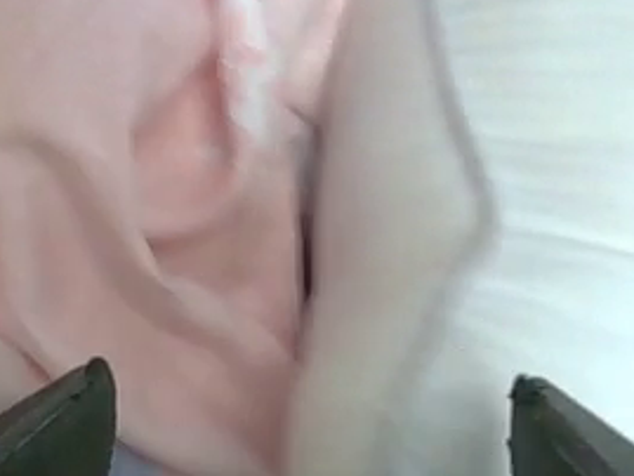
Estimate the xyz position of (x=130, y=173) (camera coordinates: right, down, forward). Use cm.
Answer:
(-4.1, -1.4, 20.6)

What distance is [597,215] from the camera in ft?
0.612

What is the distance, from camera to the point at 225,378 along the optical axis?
20.9cm

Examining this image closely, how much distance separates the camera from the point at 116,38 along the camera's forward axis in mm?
209

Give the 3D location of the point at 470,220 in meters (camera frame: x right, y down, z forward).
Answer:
(0.031, -0.003, 0.186)

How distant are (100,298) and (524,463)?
0.107 m

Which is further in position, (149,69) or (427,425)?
(149,69)

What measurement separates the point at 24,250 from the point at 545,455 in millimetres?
128

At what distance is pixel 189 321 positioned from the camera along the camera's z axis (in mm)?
206

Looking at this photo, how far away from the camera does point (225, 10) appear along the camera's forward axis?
212mm

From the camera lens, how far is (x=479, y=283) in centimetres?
17.9

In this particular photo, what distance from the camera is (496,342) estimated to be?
17.6 centimetres

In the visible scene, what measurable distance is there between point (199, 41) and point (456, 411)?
0.102m

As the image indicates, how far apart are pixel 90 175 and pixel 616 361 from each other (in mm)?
117

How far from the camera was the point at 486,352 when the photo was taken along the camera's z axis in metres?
0.175

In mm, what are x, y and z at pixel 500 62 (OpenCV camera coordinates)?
(40, -38, 201)

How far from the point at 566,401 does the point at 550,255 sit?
0.057 metres

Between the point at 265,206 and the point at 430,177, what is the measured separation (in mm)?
40

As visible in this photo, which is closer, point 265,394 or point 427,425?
point 427,425

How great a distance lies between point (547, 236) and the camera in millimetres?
184
